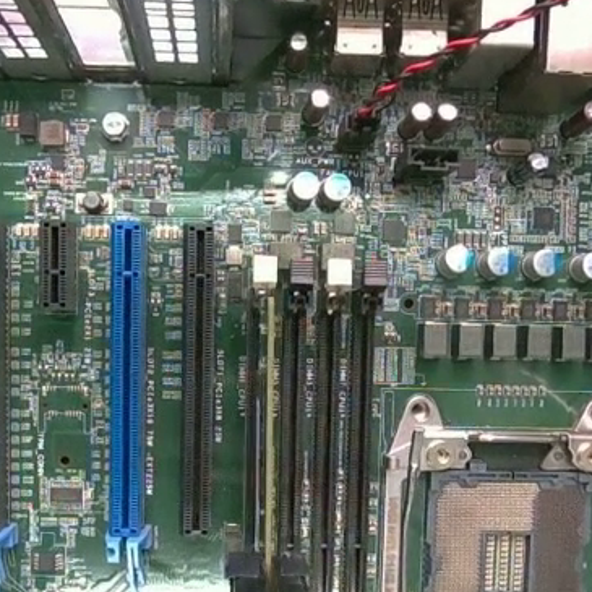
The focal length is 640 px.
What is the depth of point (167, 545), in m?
0.194
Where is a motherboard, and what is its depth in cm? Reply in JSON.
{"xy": [78, 433], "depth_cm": 19.2}
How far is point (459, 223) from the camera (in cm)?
19.2
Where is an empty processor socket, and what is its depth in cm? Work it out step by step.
Location: (510, 555)
Endpoints: (432, 556), (584, 564)
Span in pixels = √((584 − 432)² + (564 − 556)²) = 152 px
Real span ≈ 4.8 cm
Depth = focal length × real span ÷ span in pixels = 640 × 4.8 ÷ 152 = 20.2 cm
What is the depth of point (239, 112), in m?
0.188
